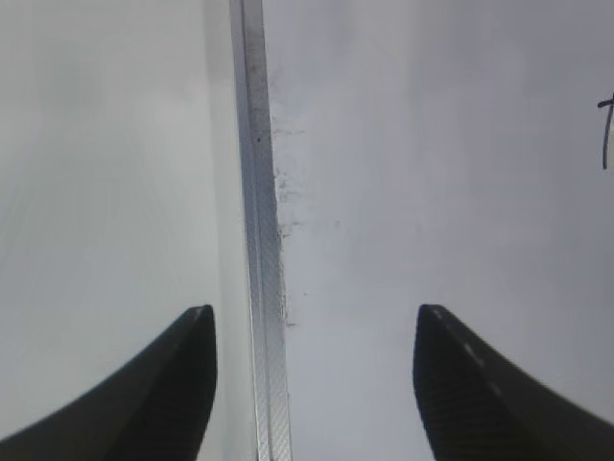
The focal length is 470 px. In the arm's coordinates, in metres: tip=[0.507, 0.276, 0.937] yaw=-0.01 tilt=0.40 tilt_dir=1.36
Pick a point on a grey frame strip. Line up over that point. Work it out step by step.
Grey frame strip: pixel (267, 316)
Spot straight below the gripper: (291, 279)
Offset right in the picture ≈ -0.013 m
Offset up in the picture ≈ -0.020 m
Picture right, in the arm's axes = (cos(yaw), sin(yaw)) = (cos(-0.01), sin(-0.01)) = (1.000, -0.010)
Picture up, in the arm's axes = (-sin(yaw), cos(yaw)) = (0.010, 1.000)
Move = offset right * picture right + offset up * picture up = -0.013 * (1.000, -0.010) + (-0.020) * (0.010, 1.000) = (-0.013, -0.020) m
Target = tip + move = (0.507, 0.276) + (-0.013, -0.020) = (0.494, 0.256) m
Length of the move = sqrt((-0.013)^2 + (-0.020)^2) = 0.024 m
Lined up already (within 0.02 m)? 0.024 >= 0.02, so no
